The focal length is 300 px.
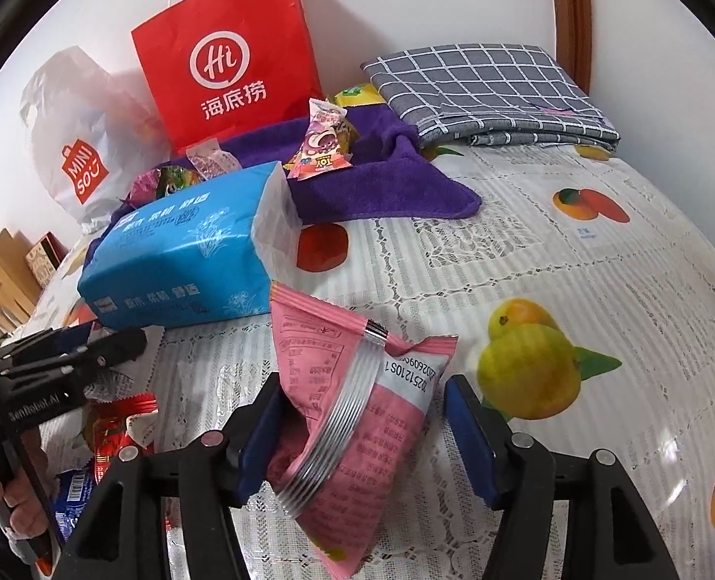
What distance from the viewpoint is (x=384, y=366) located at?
0.326ft

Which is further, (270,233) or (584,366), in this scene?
(270,233)

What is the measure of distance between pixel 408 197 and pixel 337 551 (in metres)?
0.20

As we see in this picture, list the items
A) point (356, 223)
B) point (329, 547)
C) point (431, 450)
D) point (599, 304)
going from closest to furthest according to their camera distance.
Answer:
point (329, 547) → point (431, 450) → point (599, 304) → point (356, 223)

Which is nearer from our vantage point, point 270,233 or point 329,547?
point 329,547

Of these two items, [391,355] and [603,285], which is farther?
[603,285]

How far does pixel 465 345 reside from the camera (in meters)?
0.13

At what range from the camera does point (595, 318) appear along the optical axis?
126 millimetres

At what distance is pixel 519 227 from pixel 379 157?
157 millimetres

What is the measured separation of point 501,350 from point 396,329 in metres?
0.05

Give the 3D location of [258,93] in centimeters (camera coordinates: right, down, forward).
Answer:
(-13.1, -25.8, 32.1)

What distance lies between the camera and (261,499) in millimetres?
97

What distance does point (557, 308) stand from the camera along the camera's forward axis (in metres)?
0.14

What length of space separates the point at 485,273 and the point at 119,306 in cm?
23.5

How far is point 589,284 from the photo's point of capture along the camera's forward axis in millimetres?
141

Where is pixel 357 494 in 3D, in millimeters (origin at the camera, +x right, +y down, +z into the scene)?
(-1, 65, 81)

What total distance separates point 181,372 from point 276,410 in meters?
0.10

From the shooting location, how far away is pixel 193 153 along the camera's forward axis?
24.5 centimetres

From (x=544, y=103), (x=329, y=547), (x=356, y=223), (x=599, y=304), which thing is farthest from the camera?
(x=544, y=103)

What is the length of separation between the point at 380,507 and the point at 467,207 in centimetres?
18.6

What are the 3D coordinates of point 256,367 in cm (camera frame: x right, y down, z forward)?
(-5.2, 3.9, 14.5)

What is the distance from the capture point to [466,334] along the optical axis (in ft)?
0.45

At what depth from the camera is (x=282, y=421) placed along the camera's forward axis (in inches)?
3.81
